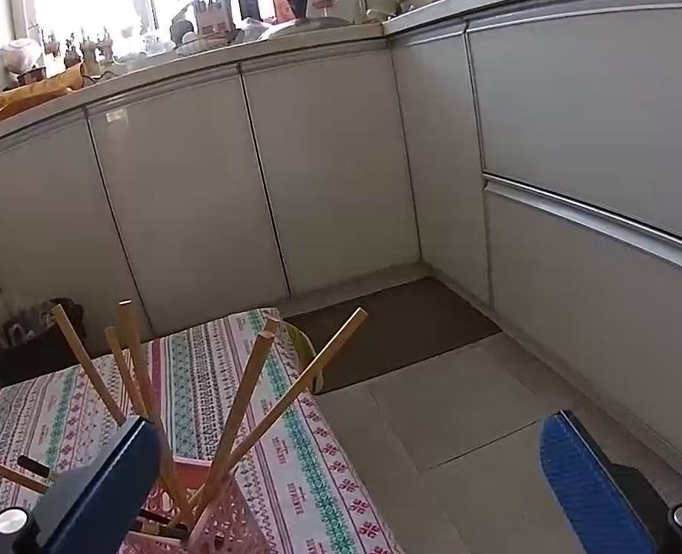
the surface at (396, 234) z-depth: 136 centimetres
Distance (the surface at (193, 157), the surface at (396, 234)): 60 centimetres
the surface at (163, 168) depth value: 111 centimetres
the surface at (193, 157) camera range: 112 centimetres
point-to-point distance the surface at (481, 334)–the surface at (446, 128): 50 centimetres
lens-to-surface at (127, 175) distance: 108 centimetres
